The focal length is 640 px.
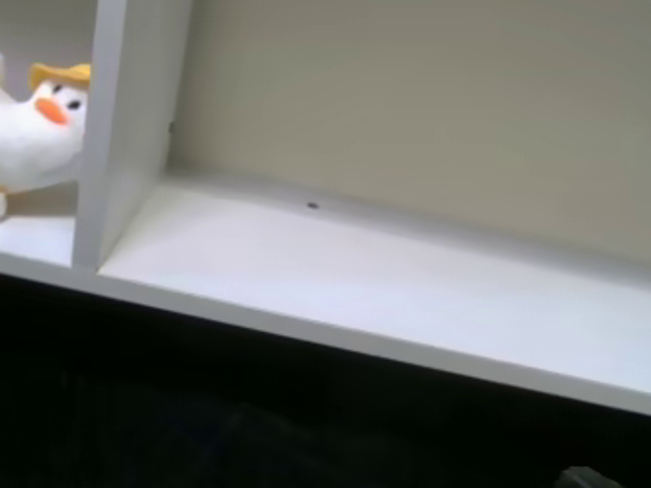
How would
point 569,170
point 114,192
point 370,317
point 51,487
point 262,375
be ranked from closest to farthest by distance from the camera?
point 51,487, point 114,192, point 370,317, point 262,375, point 569,170

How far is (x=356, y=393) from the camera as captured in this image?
408 millimetres

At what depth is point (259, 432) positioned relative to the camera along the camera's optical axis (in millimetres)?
352

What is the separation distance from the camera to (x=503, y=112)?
1.540 ft

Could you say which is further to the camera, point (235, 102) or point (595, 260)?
point (595, 260)

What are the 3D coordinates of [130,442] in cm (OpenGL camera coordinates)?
(-10.2, -10.3, -31.8)

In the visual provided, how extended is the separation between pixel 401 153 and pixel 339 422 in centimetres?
20.4

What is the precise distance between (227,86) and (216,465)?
0.863ft

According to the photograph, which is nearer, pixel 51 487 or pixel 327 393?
pixel 51 487

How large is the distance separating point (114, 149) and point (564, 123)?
1.057ft

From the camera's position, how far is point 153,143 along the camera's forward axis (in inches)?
15.37

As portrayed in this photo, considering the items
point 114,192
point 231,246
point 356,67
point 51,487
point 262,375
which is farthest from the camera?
point 356,67

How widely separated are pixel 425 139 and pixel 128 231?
229mm

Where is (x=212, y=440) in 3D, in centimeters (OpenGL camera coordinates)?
(-6.1, -10.6, -33.5)

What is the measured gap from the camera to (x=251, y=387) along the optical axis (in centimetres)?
38.6

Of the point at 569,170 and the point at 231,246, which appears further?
the point at 569,170

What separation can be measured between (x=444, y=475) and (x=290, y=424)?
9.0 centimetres

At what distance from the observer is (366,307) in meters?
0.343

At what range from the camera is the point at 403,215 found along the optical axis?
492 millimetres

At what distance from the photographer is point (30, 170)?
31.7 cm

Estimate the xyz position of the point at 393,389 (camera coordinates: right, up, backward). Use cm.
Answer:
(4.3, -9.5, -42.3)

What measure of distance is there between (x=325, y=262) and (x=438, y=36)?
179 mm

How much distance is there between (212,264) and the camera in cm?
34.2
